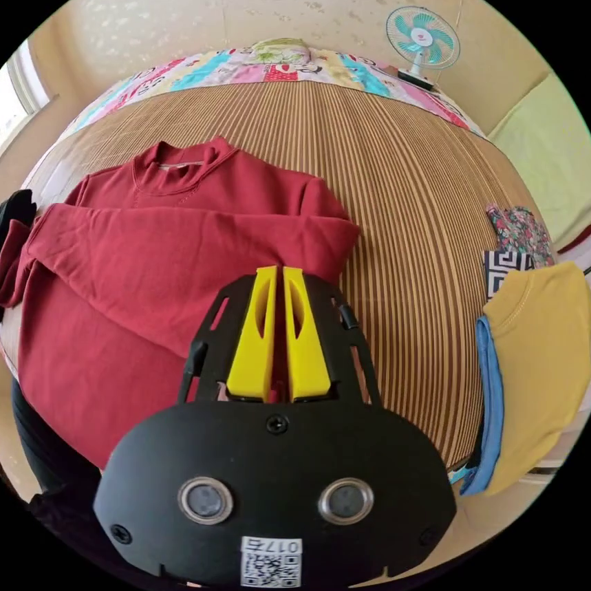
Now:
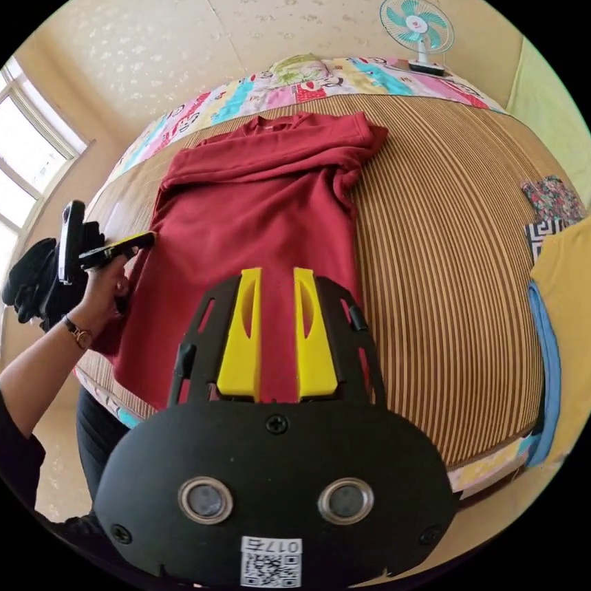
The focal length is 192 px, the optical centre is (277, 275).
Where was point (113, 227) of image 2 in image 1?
[47, 194]
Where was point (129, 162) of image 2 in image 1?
[81, 122]
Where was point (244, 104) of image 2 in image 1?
[210, 75]
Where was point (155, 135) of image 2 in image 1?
[115, 95]
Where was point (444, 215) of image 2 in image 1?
[392, 222]
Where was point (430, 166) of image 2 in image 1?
[388, 166]
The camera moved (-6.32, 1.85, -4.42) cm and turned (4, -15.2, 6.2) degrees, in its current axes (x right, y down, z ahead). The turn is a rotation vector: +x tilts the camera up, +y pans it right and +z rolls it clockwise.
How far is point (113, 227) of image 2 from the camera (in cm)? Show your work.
Same point in image 1: (47, 194)
Lens distortion: too large to triangulate
Depth by eye ≈ 57.9 cm
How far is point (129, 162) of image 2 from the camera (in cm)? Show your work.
Same point in image 1: (81, 122)
Lens distortion: too large to triangulate
Depth by eye ≈ 89.2 cm
